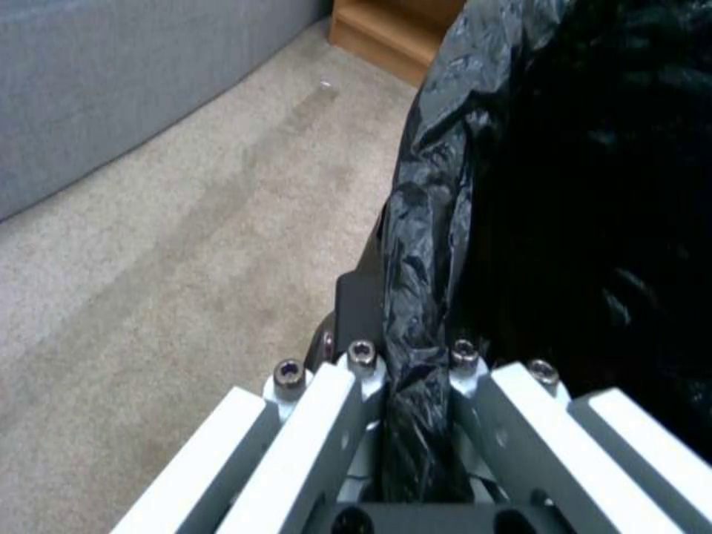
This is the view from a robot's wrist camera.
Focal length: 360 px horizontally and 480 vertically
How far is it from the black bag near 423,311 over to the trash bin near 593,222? 15.0 centimeters
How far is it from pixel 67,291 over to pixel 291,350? 26.2 centimeters
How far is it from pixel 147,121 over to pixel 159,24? 11.1 centimeters
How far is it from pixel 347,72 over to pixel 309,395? 94.0 centimeters
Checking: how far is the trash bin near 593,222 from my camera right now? 19.6 centimeters
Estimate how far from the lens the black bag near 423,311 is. 9.8 centimeters
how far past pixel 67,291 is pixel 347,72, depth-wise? 52.0 centimeters
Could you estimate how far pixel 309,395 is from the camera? 8.3 centimeters
